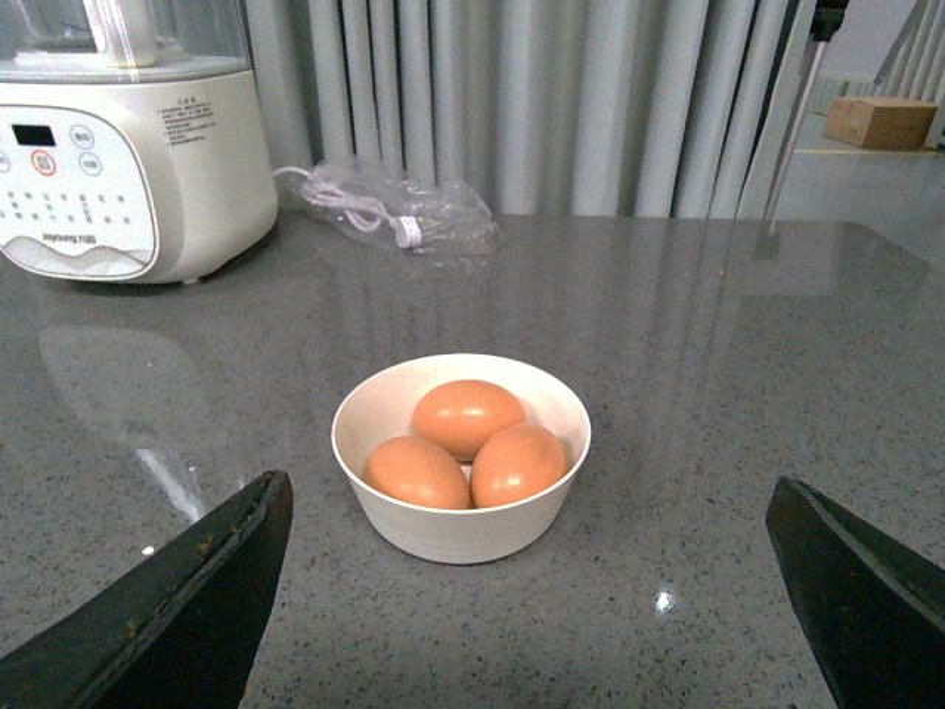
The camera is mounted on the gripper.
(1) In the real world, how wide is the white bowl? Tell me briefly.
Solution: About 11.7 centimeters, judging by the image.
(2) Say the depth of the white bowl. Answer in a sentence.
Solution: The white bowl sits about 29.8 centimeters away.
